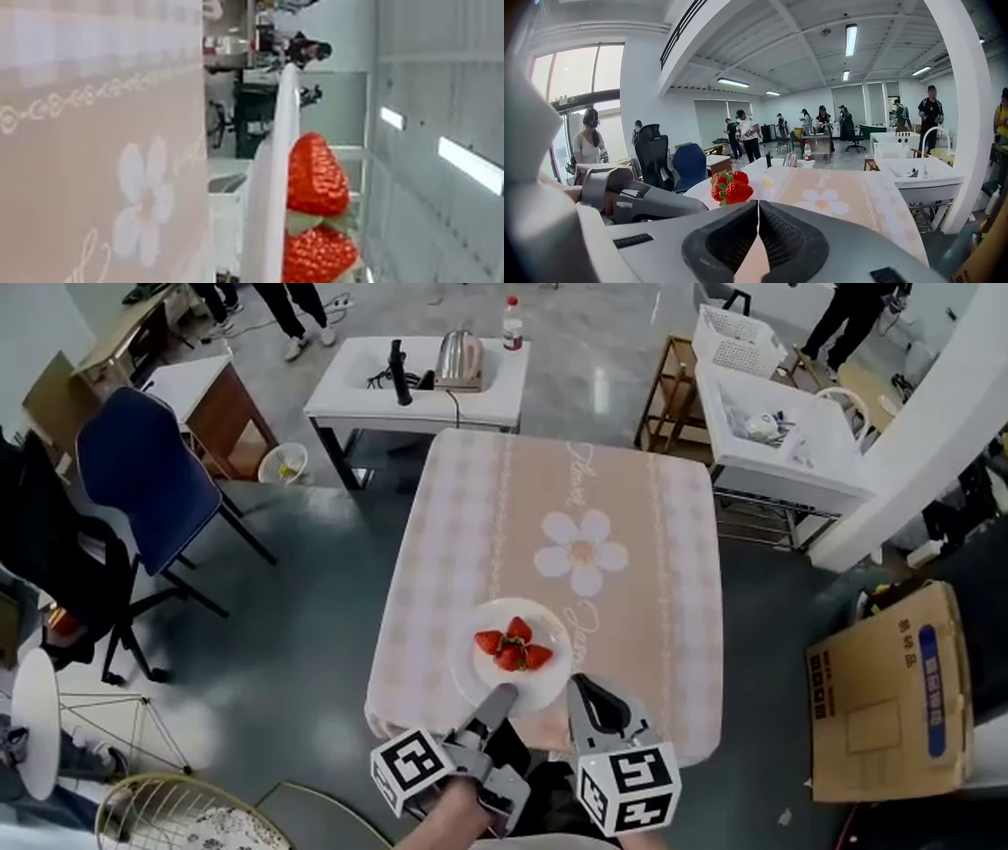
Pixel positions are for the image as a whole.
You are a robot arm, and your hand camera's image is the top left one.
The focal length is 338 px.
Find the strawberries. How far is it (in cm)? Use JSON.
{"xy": [309, 205], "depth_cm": 12.2}
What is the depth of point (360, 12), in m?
5.184
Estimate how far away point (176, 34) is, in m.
0.520
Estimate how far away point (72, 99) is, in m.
0.278
